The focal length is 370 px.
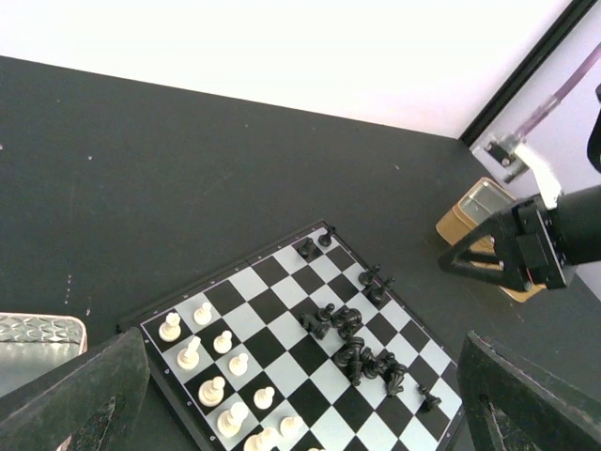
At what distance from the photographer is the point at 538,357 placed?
20.06 inches

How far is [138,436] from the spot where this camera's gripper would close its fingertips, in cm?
24.7

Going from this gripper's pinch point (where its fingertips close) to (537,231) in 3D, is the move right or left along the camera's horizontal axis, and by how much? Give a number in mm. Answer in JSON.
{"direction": "right", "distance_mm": 173}

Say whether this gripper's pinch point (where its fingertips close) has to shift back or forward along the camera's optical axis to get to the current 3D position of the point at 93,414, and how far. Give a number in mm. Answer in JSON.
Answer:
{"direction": "back", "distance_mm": 22}

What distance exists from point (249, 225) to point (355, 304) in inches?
6.33

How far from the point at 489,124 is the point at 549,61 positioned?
179mm

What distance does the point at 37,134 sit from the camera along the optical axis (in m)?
0.43

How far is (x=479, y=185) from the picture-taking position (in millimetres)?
697

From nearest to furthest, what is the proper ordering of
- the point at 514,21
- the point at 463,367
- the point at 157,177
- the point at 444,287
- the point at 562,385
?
the point at 562,385, the point at 463,367, the point at 157,177, the point at 444,287, the point at 514,21

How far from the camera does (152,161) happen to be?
471 mm

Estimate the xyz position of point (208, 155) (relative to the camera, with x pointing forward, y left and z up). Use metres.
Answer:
(0.521, 0.132, 0.103)

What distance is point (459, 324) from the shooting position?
490 millimetres

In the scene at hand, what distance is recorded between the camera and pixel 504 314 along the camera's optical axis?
0.54 meters

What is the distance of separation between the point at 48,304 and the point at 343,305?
0.932 feet

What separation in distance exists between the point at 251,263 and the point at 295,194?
166 mm

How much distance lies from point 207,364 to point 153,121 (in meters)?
0.36

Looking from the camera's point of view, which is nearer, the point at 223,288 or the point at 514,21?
the point at 223,288

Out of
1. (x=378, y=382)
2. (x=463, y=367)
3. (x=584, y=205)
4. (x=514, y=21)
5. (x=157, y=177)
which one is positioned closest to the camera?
(x=463, y=367)

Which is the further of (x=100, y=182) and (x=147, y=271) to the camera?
(x=100, y=182)

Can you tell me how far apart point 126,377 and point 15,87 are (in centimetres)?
54.6

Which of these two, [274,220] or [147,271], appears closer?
[147,271]

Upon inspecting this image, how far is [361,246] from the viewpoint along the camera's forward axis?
1.702 feet

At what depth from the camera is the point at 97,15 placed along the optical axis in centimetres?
52.5

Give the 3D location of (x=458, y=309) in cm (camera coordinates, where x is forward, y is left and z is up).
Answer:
(50.9, -21.8, -11.3)

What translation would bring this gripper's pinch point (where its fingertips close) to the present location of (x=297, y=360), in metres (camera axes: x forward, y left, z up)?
(0.254, 0.005, -0.093)

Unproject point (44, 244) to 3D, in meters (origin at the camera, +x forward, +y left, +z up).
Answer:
(0.346, 0.245, -0.016)

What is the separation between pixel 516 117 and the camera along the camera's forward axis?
0.88 m
